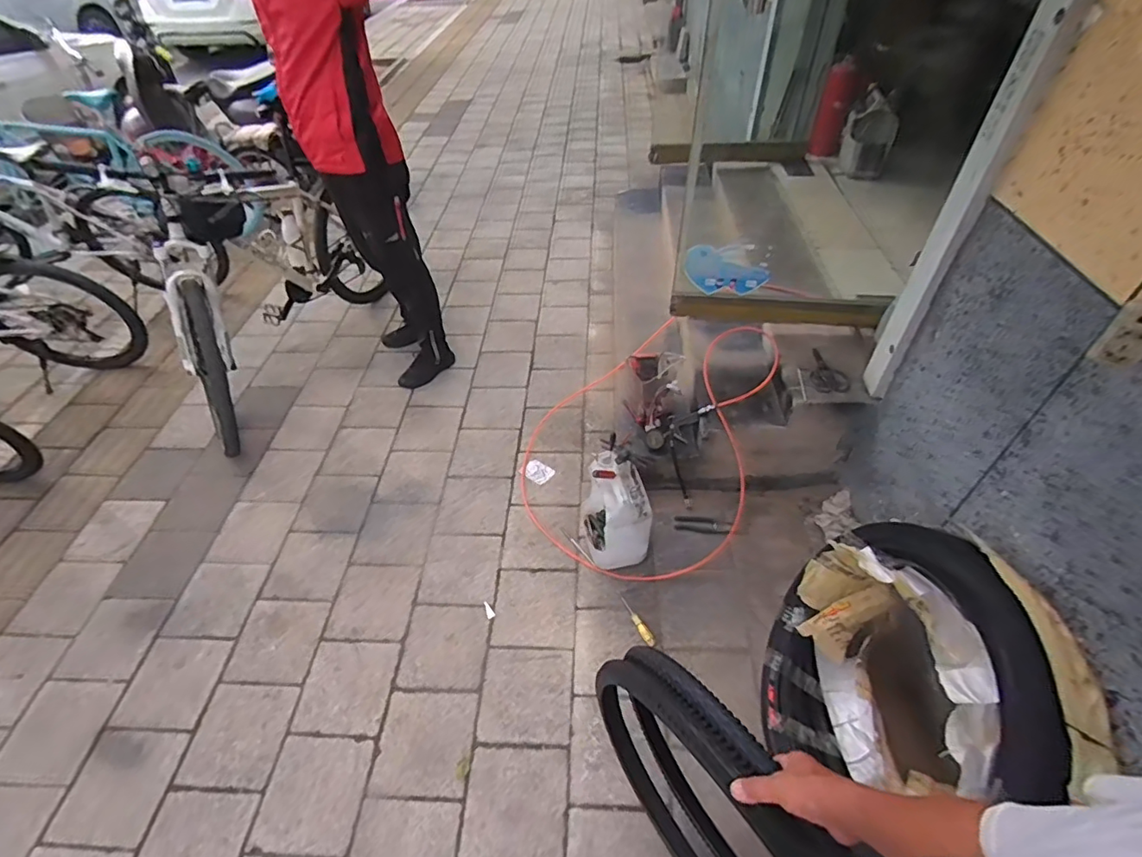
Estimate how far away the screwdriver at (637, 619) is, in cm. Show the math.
Edges: (621, 595), (654, 646)
True span across the view ≈ 18.1 cm
Span in the image = √((654 − 621)² + (646 − 595)²) = 61 px
Focal length ≈ 540 px
Distance from the camera = focal length × true span / span in the image = 540 × 18.1 / 61 = 160.2 cm
